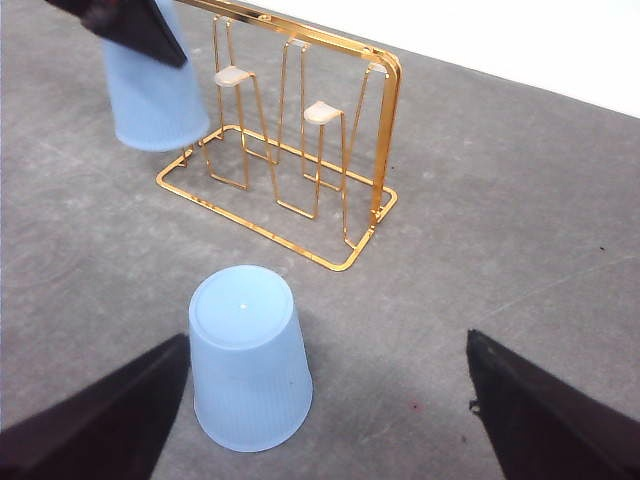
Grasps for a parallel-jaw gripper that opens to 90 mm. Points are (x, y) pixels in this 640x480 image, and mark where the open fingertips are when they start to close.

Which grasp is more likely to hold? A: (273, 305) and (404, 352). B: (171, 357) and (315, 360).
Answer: B

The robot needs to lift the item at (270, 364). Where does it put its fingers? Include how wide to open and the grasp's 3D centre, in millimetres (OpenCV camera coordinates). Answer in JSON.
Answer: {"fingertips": [[176, 362], [315, 335]], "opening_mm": 80, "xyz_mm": [-47, 64, 264]}

